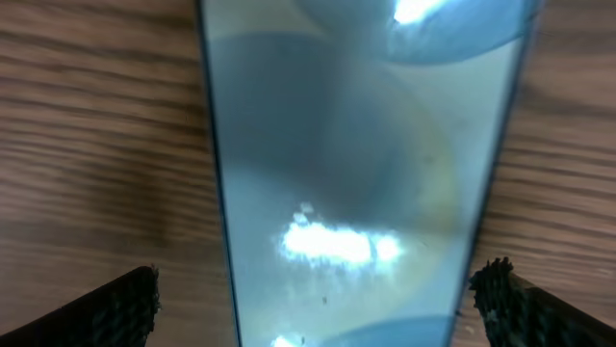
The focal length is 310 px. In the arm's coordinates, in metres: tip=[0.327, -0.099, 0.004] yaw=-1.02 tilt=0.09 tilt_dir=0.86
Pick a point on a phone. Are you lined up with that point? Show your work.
Phone: pixel (362, 86)
Where the gripper would land: (306, 267)
Offset right in the picture ≈ 0.014 m
Offset up in the picture ≈ 0.058 m
Picture right, in the arm's axes = (cos(yaw), sin(yaw)) = (cos(-1.02), sin(-1.02)) = (0.523, -0.852)
Picture up, in the arm's axes = (-sin(yaw), cos(yaw)) = (0.852, 0.523)
Move = offset right * picture right + offset up * picture up = 0.014 * (0.523, -0.852) + 0.058 * (0.852, 0.523) = (0.057, 0.018) m
Target = tip + move = (0.327, -0.099) + (0.057, 0.018) = (0.384, -0.081) m
Length of the move = sqrt(0.057^2 + 0.018^2) = 0.060 m
Lined up (within 0.02 m)? 0.060 >= 0.02, so no
